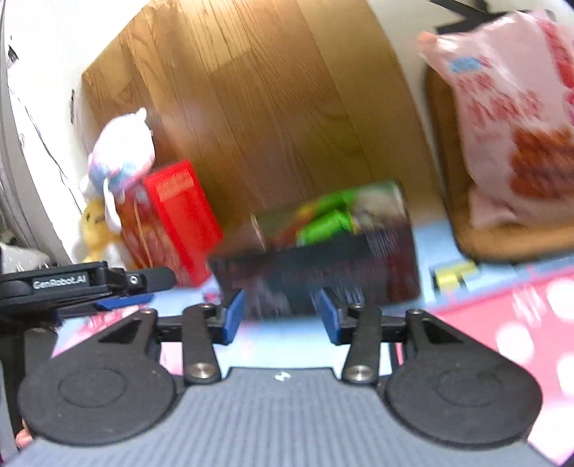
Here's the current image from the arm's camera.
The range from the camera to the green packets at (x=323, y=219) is 32.1 cm.
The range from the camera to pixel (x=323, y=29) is 27.0 cm.
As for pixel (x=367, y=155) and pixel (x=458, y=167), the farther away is pixel (x=367, y=155).
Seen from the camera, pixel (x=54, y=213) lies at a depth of 60.1 cm.
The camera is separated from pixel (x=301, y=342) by 22.3 cm.
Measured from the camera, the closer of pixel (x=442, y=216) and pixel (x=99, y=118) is pixel (x=442, y=216).
